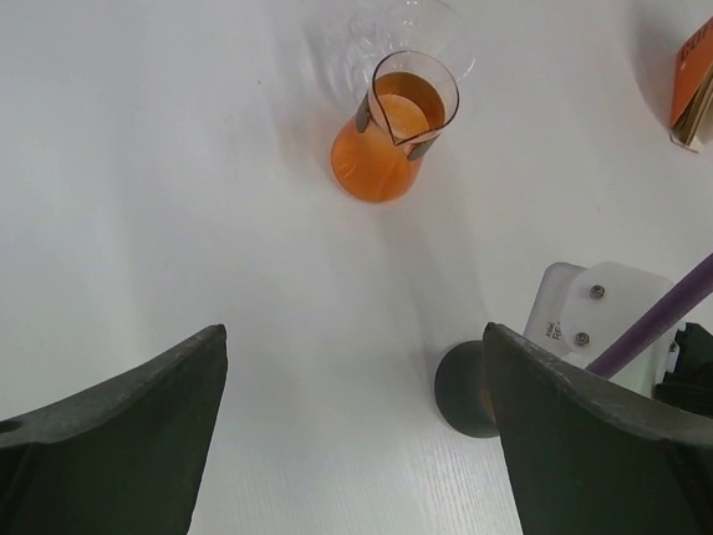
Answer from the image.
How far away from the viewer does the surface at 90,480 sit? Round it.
7 cm.
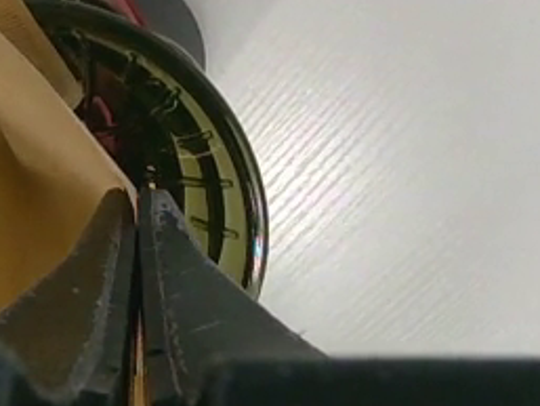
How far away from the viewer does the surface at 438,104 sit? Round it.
39 cm.
